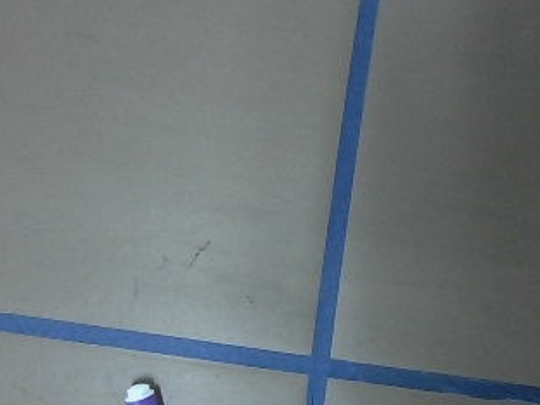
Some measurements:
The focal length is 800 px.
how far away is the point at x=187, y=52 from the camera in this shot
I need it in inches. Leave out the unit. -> 16.7
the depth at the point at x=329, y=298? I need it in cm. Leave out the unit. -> 42.1
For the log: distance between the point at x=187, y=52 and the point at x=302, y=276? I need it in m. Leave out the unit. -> 0.131
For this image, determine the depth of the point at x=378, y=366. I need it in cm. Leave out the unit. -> 42.0
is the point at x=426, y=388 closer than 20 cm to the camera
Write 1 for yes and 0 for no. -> 0
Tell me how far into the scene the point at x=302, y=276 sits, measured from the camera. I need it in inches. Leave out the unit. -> 16.6
